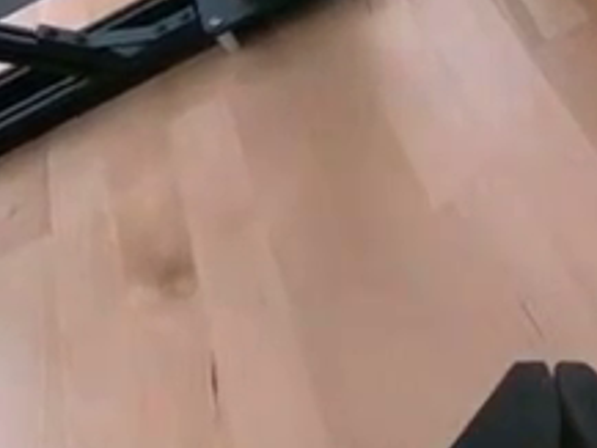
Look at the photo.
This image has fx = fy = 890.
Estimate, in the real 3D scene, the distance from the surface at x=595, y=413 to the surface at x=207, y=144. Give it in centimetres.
56.5 centimetres
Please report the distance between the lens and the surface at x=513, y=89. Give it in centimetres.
Depth: 53.5 centimetres.
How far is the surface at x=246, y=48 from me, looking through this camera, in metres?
Maybe 0.692 metres.
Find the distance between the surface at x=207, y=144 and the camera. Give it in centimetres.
63.7 centimetres from the camera.
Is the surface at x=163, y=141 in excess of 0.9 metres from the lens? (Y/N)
N.
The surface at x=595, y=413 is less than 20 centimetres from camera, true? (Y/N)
Y.
